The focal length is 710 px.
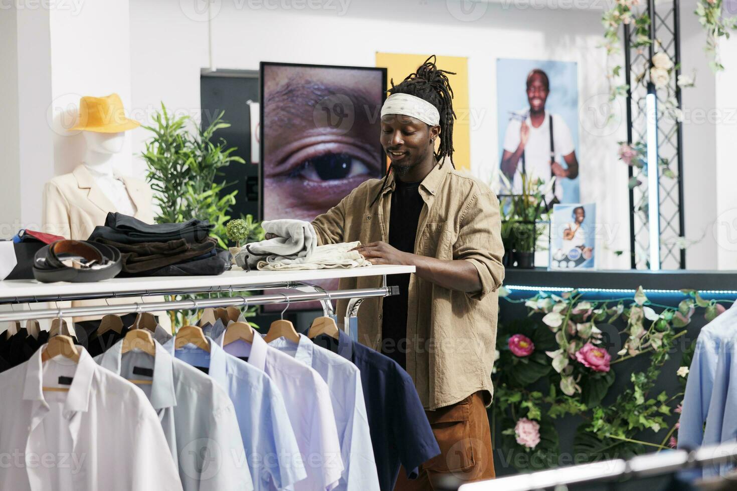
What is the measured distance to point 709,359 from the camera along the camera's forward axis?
210 centimetres

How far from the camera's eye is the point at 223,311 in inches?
81.0

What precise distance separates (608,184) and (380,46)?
2.27m

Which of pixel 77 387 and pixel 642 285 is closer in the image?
pixel 77 387

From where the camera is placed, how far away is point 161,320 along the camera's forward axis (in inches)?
134

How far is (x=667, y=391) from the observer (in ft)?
10.9

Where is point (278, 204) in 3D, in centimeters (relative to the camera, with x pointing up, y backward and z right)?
(26, -454, -57)

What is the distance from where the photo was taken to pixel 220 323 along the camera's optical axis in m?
1.99

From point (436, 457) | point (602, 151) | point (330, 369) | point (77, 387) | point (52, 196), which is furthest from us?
point (602, 151)

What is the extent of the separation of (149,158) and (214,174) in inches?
22.8

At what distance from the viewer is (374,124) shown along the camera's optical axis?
4664 mm

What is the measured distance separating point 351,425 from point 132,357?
57cm

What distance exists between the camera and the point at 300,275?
180cm

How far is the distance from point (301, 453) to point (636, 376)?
6.97ft

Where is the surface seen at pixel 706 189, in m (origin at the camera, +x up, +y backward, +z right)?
(0.47, -5.90, 2.80)

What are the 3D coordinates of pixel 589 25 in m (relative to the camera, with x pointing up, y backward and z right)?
(1.85, -5.98, 1.85)

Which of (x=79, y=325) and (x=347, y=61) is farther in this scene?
(x=347, y=61)

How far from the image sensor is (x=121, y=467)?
1.60 meters

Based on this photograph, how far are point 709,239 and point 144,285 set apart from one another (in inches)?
220

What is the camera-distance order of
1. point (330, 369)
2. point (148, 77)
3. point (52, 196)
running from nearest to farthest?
point (330, 369) → point (52, 196) → point (148, 77)

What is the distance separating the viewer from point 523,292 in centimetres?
380

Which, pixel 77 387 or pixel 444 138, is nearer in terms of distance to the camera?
pixel 77 387

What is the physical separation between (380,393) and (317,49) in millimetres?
3724
